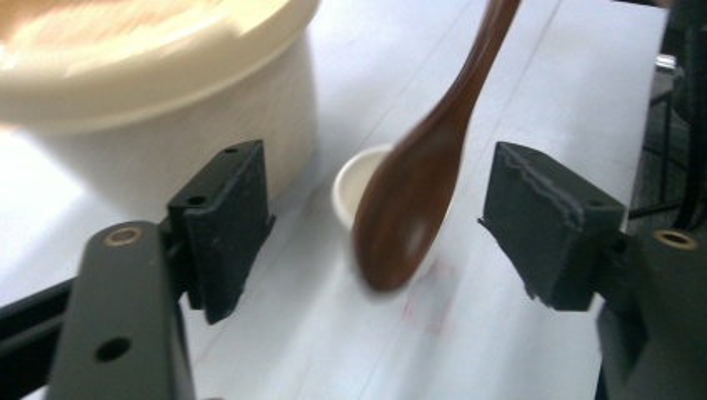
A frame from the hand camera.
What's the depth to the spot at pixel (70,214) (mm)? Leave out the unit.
280
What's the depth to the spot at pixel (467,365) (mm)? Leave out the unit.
205
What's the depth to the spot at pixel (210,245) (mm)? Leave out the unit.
82
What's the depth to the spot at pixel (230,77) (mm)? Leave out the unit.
152
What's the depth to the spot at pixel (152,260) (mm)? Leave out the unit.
72
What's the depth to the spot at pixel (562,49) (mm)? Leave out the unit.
373
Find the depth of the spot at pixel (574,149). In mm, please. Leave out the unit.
293
